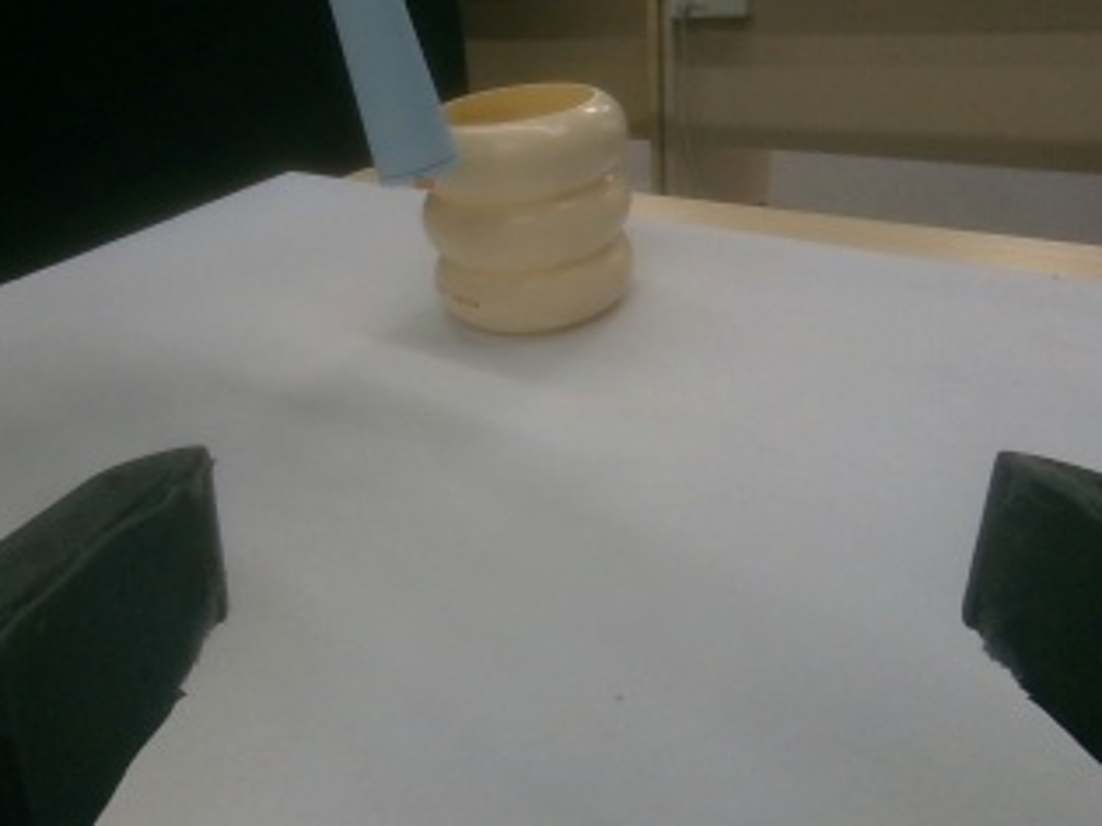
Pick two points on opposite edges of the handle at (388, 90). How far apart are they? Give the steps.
Real size ~ 2.7 cm
Opposite edges: (357, 100), (431, 77)
Size in pixels = sqrt((431 - 357)**2 + (100 - 77)**2) = 77 px
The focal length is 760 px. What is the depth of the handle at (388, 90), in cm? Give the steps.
Distance = focal length * real size / size in pixels = 760 * 2.7 / 77 = 26.6 cm
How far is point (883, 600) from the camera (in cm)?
21.7
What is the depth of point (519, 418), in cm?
31.6
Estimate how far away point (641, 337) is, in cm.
35.8
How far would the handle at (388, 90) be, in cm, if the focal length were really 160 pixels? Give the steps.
Distance = focal length * real size / size in pixels = 160 * 2.7 / 77 = 5.6 cm
